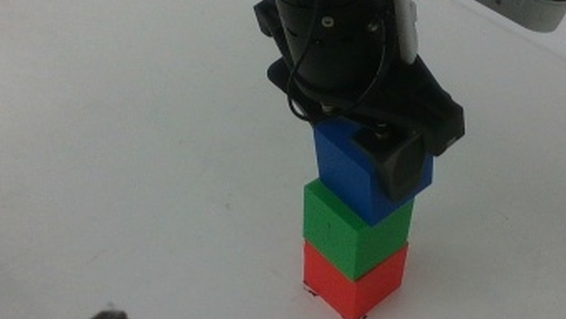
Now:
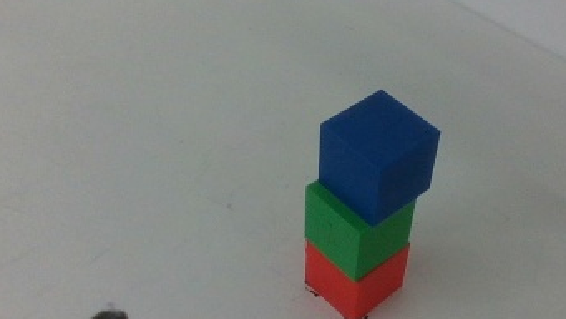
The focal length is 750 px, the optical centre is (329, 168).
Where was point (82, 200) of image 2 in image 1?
[80, 200]
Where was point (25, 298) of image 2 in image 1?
[23, 298]
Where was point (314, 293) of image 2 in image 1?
[313, 293]
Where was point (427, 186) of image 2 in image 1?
[425, 187]
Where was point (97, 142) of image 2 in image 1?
[95, 141]
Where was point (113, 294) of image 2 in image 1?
[112, 295]
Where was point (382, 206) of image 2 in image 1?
[379, 207]
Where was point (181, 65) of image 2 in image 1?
[180, 65]
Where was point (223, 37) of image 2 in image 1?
[221, 36]
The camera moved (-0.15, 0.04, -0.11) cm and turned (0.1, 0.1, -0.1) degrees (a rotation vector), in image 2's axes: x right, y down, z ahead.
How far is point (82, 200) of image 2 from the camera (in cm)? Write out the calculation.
Same point in image 1: (80, 200)
Lens distortion: small
Corrected for the turn = (80, 200) rotated by (-0.1, -0.1, 0.1) degrees = (78, 201)
Disparity in x = 78 - 82 = -4 px, too small to triangulate
Estimated depth ≈ 57.8 cm
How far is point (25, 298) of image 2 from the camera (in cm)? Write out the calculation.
Same point in image 1: (23, 298)
Lens distortion: small
Corrected for the turn = (23, 298) rotated by (-0.1, -0.1, 0.1) degrees = (21, 299)
Disparity in x = 21 - 25 = -4 px, too small to triangulate
Estimated depth ≈ 51.9 cm
